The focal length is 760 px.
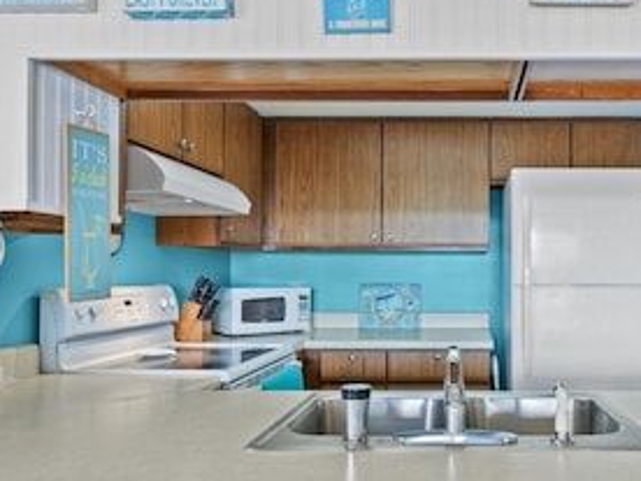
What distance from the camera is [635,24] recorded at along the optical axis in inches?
57.1

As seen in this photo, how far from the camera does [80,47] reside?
5.46 feet

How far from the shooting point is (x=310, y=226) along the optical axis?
13.9ft

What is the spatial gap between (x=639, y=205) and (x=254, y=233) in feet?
6.49

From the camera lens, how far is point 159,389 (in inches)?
90.3

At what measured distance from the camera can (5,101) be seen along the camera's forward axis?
5.53 ft

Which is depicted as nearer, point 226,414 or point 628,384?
point 226,414

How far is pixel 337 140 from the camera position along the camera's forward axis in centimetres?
422

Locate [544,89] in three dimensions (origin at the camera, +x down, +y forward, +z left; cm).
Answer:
(-37, 180, -55)

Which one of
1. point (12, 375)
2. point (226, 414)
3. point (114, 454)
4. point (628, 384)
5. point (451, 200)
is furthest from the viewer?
point (451, 200)

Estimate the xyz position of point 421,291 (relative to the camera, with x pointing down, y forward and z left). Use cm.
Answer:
(30, 442, -60)

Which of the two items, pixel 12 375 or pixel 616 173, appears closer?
pixel 12 375

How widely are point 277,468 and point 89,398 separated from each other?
1.01 metres

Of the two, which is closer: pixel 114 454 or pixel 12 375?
pixel 114 454

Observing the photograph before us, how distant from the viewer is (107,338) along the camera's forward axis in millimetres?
2999

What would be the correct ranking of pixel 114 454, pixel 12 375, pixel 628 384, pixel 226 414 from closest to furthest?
pixel 114 454
pixel 226 414
pixel 12 375
pixel 628 384

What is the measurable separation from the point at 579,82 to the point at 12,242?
1.81 meters

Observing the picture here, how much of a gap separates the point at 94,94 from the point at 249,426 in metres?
0.84

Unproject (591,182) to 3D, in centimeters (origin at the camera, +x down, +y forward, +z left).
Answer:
(-27, 340, -126)

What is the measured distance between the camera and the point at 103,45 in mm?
1655

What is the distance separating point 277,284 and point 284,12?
3.08 meters

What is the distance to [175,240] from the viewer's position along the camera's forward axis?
143 inches

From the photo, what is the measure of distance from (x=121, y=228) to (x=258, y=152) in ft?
4.13
